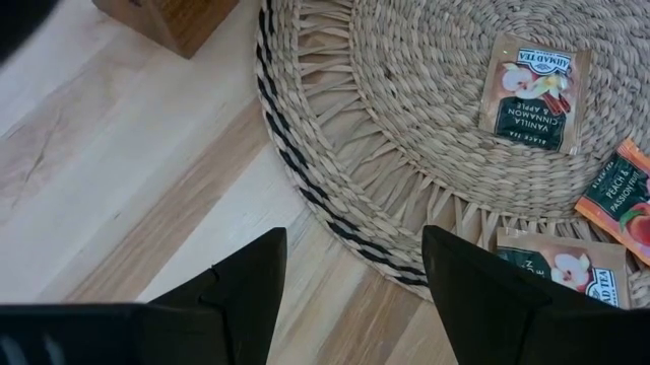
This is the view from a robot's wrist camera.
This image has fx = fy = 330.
left or right from the jaws to the orange peach sachet at x=612, y=204 = right
the orange peach sachet at x=612, y=204 offset from fingertips along pointing direction (centimetres) = 8.9
